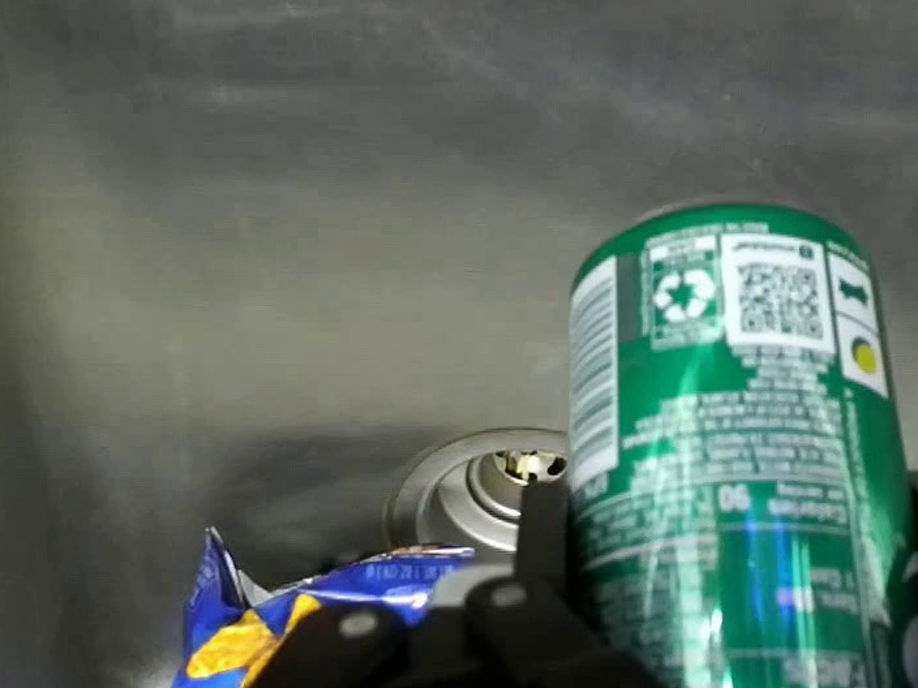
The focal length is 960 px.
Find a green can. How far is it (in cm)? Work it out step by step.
Location: (737, 463)
Edges: (573, 502), (904, 457)
Span in pixels = √((904 - 573)² + (502 - 457)²) = 334 px
Actual span ≈ 5.2 cm
Distance = focal length × actual span / span in pixels = 960 × 5.2 / 334 = 14.9 cm
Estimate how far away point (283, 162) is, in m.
0.28
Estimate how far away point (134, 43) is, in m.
0.25
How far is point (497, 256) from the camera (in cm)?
29.4
